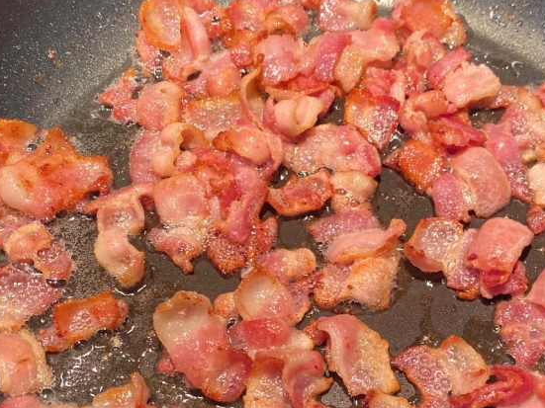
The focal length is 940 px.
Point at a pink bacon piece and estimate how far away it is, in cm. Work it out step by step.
Position in the image: (200, 346)
Opposite edges: (167, 300), (236, 398)
Size in pixels = sqrt((236 - 167)**2 + (398 - 300)**2) = 120 px
True size ~ 4.4 cm
Depth = focal length * true size / size in pixels = 940 * 4.4 / 120 = 34.5 cm
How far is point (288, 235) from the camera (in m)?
0.387
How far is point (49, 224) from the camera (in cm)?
38.3
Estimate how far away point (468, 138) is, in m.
0.394
